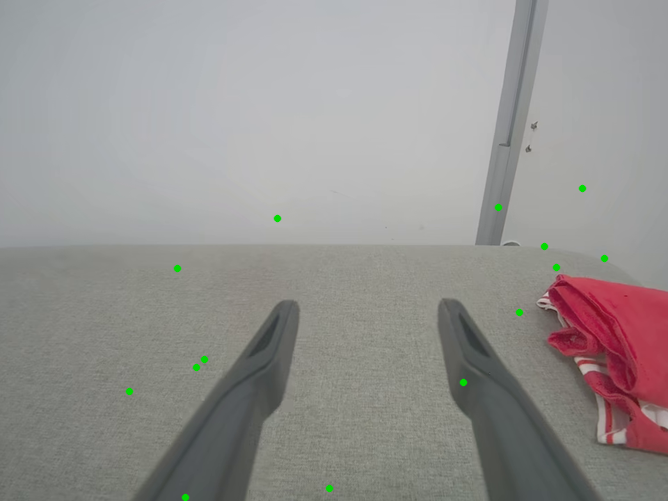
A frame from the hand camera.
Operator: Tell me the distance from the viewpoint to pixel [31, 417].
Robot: 24.3 centimeters
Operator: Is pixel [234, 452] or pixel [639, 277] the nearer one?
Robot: pixel [234, 452]
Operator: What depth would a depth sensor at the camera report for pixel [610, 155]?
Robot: 59.4 centimeters
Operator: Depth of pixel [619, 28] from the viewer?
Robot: 50.7 centimeters
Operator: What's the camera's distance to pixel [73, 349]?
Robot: 29.7 centimeters
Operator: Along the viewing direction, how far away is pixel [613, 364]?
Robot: 21.5 centimeters
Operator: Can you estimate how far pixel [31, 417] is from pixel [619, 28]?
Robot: 87.2 centimeters
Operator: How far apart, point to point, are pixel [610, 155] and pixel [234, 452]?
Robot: 78.4 centimeters
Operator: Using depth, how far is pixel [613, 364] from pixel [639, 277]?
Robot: 69.4 centimeters
